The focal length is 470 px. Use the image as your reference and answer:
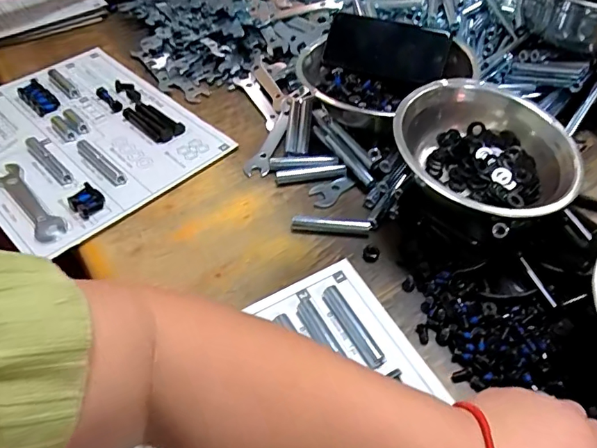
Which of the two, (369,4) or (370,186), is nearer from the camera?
(370,186)

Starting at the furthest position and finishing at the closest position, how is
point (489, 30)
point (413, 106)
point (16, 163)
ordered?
point (489, 30) → point (16, 163) → point (413, 106)

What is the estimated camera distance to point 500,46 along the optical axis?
694 millimetres

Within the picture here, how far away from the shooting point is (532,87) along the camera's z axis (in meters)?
0.66

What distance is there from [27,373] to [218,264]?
0.31 meters

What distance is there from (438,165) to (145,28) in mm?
583

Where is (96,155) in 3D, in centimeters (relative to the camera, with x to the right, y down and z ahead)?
(-25.8, -8.7, 61.4)

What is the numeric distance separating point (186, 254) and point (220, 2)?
0.51m

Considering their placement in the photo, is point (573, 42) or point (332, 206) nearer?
point (332, 206)

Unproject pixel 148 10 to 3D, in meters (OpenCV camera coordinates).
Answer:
(-0.263, -0.375, 0.841)

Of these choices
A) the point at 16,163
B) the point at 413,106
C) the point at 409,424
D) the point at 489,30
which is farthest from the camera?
the point at 489,30

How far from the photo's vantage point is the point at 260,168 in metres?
0.61

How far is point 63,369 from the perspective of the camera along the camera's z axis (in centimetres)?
21.7

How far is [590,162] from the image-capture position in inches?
23.46

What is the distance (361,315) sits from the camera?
0.46 m

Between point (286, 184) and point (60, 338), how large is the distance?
397 mm

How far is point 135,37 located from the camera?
0.83 meters

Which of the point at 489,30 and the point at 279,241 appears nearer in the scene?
the point at 279,241

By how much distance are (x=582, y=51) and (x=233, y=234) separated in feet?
1.75

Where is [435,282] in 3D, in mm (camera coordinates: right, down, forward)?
(137, 58, 466)

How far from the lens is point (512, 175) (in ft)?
1.62

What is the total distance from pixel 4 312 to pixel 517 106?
472mm

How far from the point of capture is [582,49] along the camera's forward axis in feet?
2.07
